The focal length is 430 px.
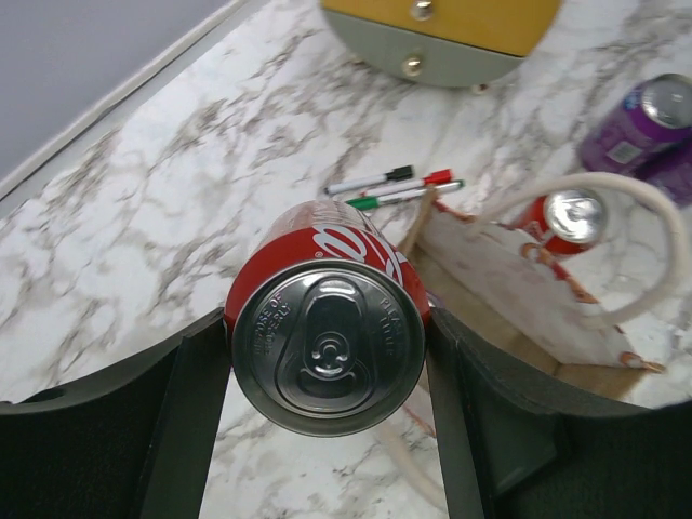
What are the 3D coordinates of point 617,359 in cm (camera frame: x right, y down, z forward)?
(20.3, 7.1, 31.7)

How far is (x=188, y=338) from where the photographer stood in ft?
0.357

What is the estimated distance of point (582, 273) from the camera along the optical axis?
18.21 inches

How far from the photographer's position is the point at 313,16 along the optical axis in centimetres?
54.4

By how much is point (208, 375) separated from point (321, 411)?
0.034 meters

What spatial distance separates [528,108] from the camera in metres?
0.503

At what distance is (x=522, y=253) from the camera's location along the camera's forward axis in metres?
0.330

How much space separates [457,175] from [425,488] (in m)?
0.340

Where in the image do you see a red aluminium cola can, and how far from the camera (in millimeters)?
(325, 336), 119 millimeters

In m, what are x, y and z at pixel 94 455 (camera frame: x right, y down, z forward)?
(-0.040, 0.030, 0.065)

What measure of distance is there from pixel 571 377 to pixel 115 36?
612 mm

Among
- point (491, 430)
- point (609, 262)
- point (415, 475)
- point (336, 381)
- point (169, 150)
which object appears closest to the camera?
point (491, 430)

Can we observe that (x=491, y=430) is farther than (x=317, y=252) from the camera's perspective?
No

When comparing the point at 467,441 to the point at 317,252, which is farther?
the point at 317,252

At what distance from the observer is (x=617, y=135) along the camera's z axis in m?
0.410

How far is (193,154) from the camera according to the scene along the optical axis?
0.515 meters

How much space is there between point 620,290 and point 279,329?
0.461 meters

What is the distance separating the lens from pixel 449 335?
11.4 centimetres
